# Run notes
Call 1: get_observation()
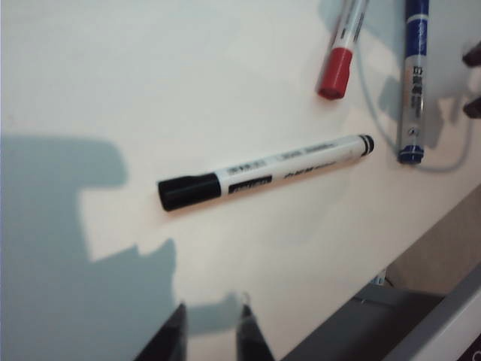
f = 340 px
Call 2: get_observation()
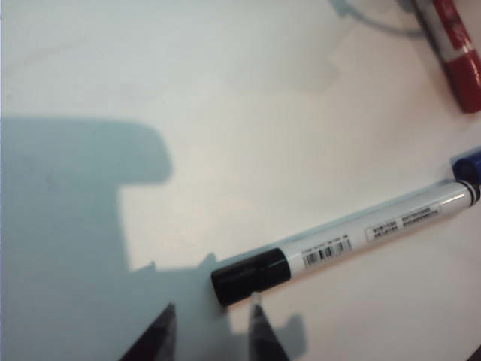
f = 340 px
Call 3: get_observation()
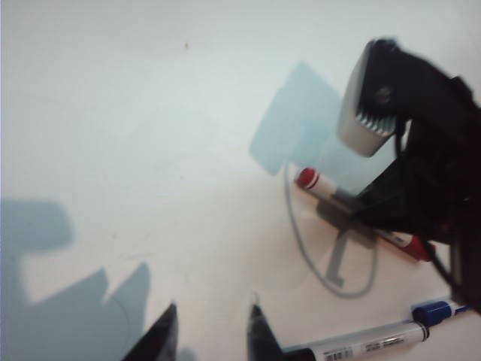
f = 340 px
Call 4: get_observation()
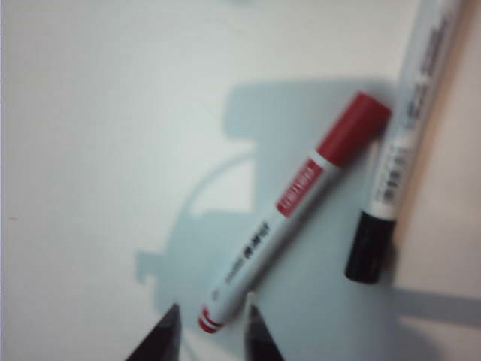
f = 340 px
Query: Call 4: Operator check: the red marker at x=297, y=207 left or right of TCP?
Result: Right for the red marker at x=297, y=207.
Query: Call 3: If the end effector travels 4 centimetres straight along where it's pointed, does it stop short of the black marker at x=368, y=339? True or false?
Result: True.
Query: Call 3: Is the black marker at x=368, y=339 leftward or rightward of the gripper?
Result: Right, no doubt.
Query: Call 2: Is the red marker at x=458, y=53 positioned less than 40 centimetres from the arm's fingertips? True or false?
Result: True.
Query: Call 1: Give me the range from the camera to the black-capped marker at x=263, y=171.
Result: 19.5 centimetres.
